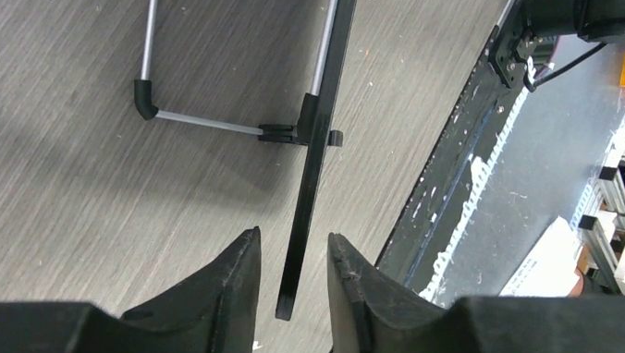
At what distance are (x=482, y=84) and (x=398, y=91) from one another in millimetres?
157

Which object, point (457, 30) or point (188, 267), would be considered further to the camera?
point (457, 30)

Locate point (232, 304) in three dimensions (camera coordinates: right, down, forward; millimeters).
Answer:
(-18, 29, 89)

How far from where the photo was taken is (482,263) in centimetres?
59.1

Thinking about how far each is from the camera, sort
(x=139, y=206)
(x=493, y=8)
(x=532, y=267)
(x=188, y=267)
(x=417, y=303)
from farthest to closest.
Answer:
(x=532, y=267)
(x=493, y=8)
(x=188, y=267)
(x=139, y=206)
(x=417, y=303)

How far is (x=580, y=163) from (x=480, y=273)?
34.9 centimetres

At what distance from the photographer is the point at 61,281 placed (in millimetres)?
249

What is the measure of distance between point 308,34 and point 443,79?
0.198 metres

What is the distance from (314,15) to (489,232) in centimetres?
41.8

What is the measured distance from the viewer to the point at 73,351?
0.033 metres

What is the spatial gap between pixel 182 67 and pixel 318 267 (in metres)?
0.222

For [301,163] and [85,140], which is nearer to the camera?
[85,140]

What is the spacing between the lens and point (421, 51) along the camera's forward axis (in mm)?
431

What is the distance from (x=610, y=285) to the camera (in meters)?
1.019

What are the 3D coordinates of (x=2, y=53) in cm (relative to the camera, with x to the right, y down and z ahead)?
(-17.1, -6.8, 21.4)

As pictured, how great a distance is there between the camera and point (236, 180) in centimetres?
31.7

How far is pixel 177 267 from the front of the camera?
11.72 inches

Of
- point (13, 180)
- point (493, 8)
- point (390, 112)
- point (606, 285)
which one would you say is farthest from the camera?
point (606, 285)

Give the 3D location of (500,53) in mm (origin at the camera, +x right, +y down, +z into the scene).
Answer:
(235, -154, 511)

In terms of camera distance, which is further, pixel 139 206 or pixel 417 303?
pixel 139 206

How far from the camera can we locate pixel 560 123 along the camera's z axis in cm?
67.7

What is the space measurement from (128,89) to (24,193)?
0.292 feet

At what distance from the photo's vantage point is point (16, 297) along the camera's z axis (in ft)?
0.770
